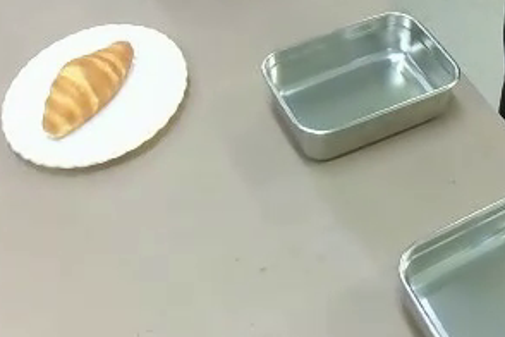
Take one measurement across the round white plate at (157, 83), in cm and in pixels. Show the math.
True size ~ 22.3 cm
Edges: (7, 139), (181, 52)
Apparent size = sqrt((181 - 7)**2 + (139 - 52)**2) = 195 px
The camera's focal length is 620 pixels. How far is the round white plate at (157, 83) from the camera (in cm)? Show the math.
Distance = focal length * true size / apparent size = 620 * 22.3 / 195 = 70.9 cm
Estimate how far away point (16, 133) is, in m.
0.654
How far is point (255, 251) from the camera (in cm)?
56.6
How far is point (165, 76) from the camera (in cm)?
68.5
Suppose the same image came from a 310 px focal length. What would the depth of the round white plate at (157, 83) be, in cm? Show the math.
Distance = focal length * true size / apparent size = 310 * 22.3 / 195 = 35.5 cm
